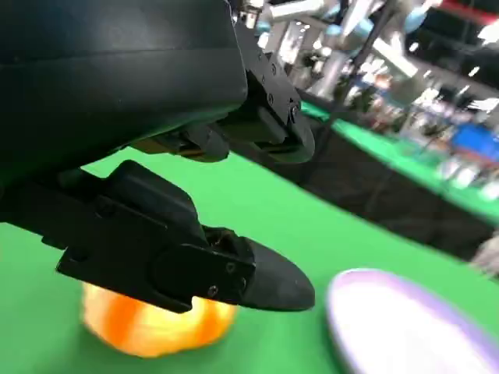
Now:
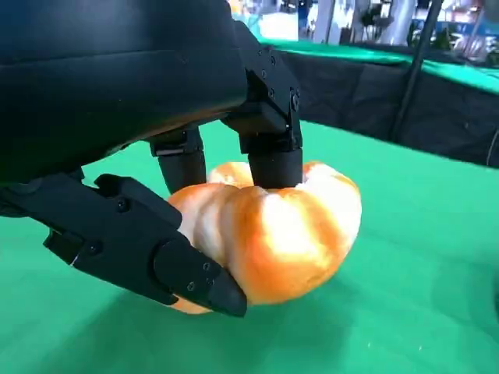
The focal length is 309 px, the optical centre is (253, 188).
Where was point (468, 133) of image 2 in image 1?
[358, 186]
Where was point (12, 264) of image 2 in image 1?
out of view
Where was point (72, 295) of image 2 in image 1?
[10, 276]
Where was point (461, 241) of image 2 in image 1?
[317, 270]
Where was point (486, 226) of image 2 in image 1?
[337, 262]
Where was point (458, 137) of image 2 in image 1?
[350, 187]
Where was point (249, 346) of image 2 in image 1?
hidden
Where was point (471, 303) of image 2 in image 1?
[307, 311]
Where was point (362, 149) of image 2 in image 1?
[269, 188]
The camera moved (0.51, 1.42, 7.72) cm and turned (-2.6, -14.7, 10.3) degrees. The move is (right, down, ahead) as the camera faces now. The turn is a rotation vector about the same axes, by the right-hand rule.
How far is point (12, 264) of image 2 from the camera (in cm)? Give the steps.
Same point in image 1: out of view, so can't triangulate
Depth ≈ 18.8 cm
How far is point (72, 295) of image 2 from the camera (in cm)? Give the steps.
Same point in image 1: (10, 276)
Lens distortion: small
With the camera's turn undone = (10, 276) rotated by (2.6, 14.7, -10.3) degrees = (135, 279)
Parallax in x = 135 - 72 = 63 px
Pixels from centre = 135 - 253 = -118 px
Depth = (focal length × move right - pixels from centre × move ahead) / parallax = (309 × 0.51 - (-118) × 7.72) / 63 = (157.59 - (-910.96)) / 63 = 1068.55 / 63 = 17.0 cm
